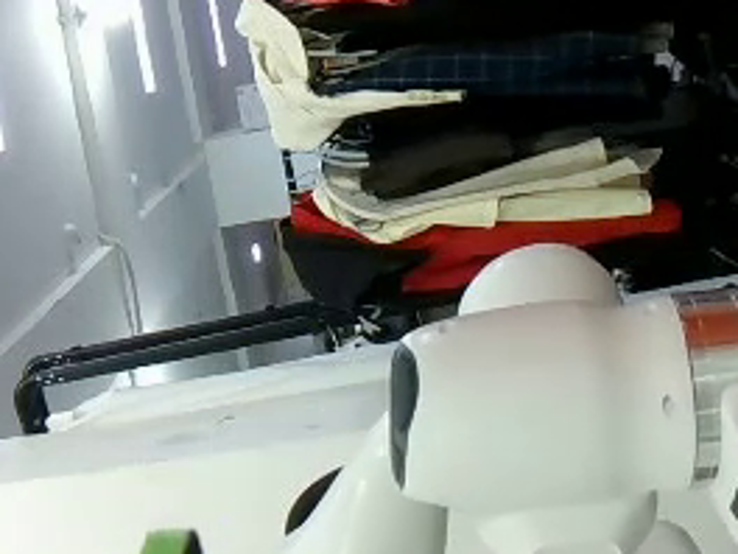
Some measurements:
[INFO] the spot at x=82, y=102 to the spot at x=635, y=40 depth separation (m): 2.37
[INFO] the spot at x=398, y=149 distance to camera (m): 1.99
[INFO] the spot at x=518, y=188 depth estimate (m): 2.03
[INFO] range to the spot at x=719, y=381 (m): 0.39
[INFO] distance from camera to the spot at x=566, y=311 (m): 0.42
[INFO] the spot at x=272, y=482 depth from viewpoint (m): 2.01
